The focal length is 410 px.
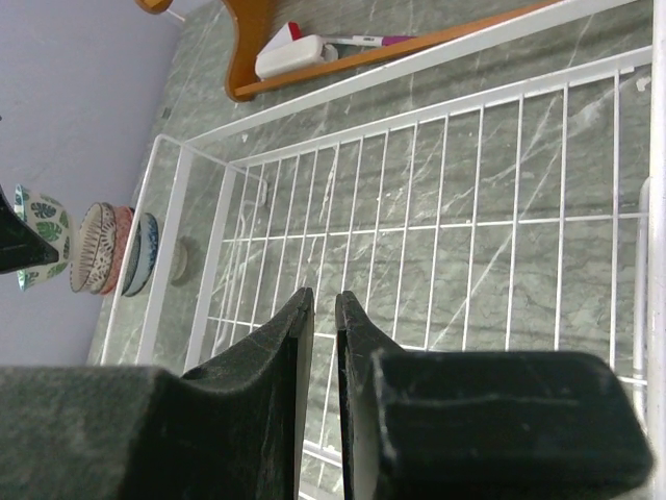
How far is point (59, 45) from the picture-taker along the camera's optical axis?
0.680m

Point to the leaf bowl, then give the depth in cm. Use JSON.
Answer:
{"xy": [42, 224], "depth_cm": 43.6}

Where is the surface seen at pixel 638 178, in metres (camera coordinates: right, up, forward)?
(0.185, 0.043, 0.252)

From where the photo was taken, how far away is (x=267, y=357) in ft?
0.271

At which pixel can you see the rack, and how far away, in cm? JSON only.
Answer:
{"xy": [213, 250], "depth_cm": 46.3}

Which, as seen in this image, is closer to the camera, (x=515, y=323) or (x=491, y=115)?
(x=515, y=323)

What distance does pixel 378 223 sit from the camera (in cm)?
37.5

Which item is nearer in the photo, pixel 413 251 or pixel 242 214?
pixel 413 251

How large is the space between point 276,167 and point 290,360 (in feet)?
1.386

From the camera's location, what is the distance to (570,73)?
238 millimetres

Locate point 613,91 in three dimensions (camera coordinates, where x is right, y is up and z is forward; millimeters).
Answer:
(183, 105, 272)

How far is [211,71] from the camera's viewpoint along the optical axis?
66.2cm

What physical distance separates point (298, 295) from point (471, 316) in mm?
202

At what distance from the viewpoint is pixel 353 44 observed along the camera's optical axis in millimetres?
435

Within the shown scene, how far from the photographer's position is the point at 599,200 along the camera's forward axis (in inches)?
10.36

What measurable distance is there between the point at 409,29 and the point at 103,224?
403mm

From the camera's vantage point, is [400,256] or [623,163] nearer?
[623,163]

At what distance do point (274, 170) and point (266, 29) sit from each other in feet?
0.722

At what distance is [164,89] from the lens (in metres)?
0.776
